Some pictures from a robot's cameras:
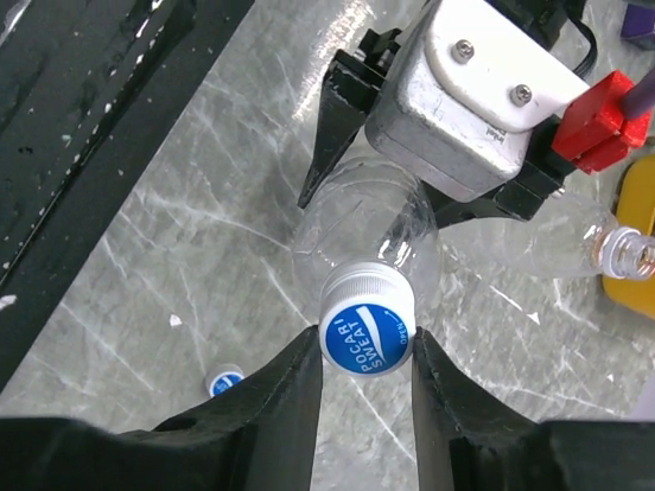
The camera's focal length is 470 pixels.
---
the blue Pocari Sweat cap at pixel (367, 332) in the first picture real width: 2.7 centimetres
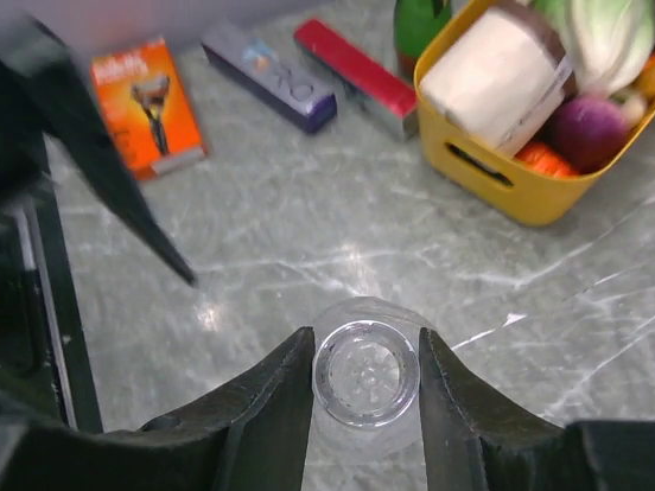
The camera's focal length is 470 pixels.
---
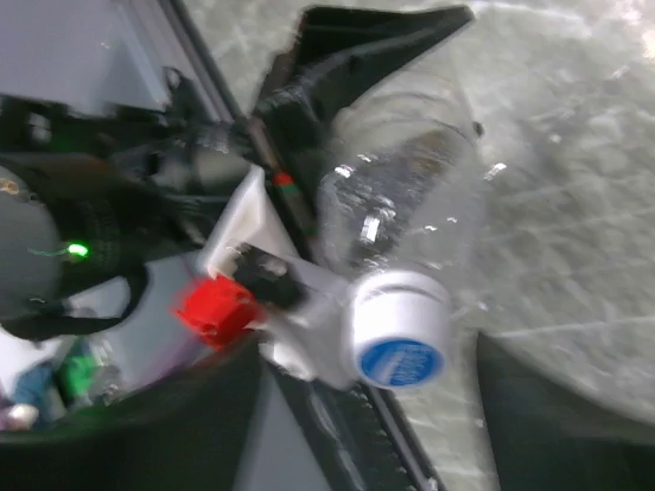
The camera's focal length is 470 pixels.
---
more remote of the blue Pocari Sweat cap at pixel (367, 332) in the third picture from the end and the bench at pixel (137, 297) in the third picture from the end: The bench
